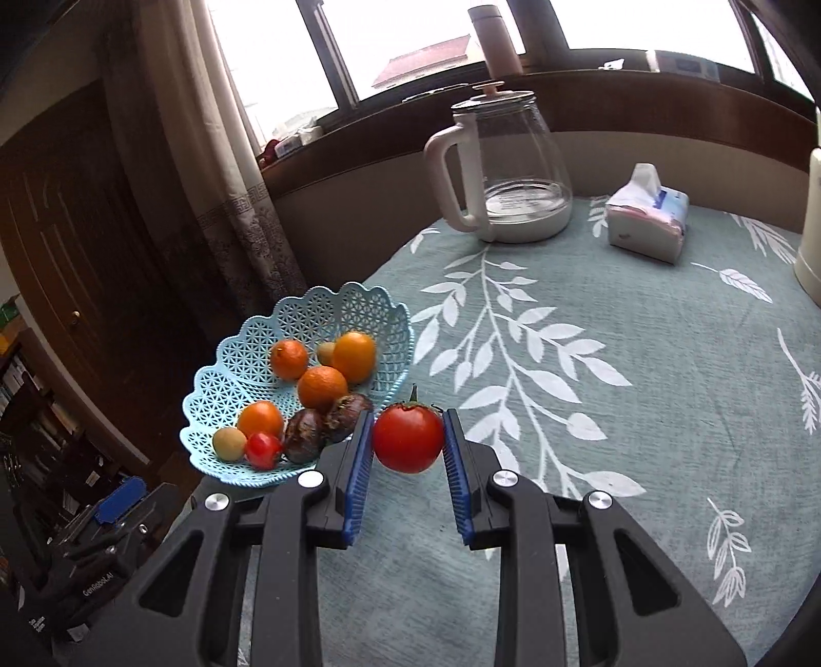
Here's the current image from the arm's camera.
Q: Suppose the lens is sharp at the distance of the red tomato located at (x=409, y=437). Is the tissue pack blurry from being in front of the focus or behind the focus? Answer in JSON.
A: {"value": "behind the focus"}
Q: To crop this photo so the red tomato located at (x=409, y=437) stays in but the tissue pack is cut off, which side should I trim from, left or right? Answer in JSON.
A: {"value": "right"}
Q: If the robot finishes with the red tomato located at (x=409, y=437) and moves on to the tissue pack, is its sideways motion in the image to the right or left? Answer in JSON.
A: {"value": "right"}
